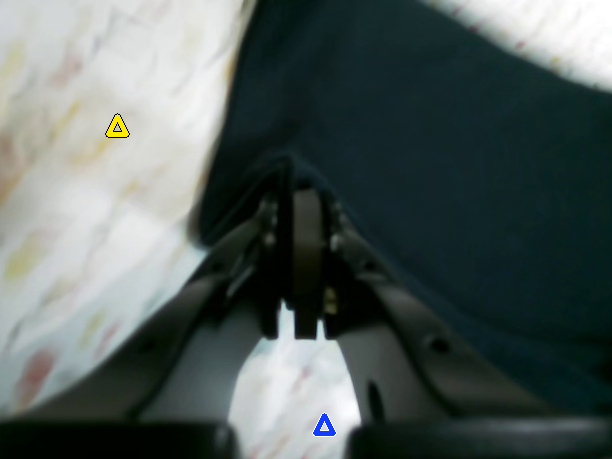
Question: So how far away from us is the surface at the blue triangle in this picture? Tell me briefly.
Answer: 0.217 meters, roughly.

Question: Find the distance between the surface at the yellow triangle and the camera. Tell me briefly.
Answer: 0.192 meters.

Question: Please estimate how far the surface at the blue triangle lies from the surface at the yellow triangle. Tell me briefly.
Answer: 0.217 meters

